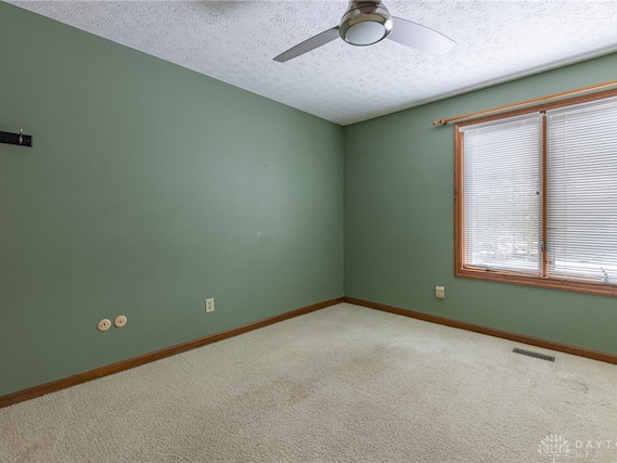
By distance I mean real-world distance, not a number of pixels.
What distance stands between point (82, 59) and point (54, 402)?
7.38 ft

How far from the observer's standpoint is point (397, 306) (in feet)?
12.1

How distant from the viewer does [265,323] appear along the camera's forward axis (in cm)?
329

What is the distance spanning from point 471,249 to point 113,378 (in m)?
3.33

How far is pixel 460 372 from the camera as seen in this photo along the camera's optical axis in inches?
89.3

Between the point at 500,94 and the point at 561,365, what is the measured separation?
239cm

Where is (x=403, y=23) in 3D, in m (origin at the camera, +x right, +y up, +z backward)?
(0.46, 1.01, -1.49)

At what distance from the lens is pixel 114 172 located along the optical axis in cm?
229

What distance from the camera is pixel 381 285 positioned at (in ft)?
12.6

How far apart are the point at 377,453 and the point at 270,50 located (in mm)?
2659

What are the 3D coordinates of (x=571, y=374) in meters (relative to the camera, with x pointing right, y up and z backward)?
(1.89, -1.03, -2.20)

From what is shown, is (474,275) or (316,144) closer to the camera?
(474,275)

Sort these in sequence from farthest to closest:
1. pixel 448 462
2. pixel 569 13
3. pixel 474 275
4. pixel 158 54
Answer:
pixel 474 275
pixel 158 54
pixel 569 13
pixel 448 462

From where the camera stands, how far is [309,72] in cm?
271

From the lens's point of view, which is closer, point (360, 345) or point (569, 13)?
point (569, 13)

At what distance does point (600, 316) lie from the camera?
243 cm

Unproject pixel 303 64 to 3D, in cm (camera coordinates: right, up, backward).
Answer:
(-4, 139, -257)

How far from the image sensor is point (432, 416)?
5.73ft

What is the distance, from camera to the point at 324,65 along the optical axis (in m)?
2.59

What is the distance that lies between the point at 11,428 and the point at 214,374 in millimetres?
1081

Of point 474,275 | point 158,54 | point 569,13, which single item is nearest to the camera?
point 569,13

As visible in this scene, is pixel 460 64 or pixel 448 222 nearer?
pixel 460 64

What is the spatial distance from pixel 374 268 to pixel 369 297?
40cm
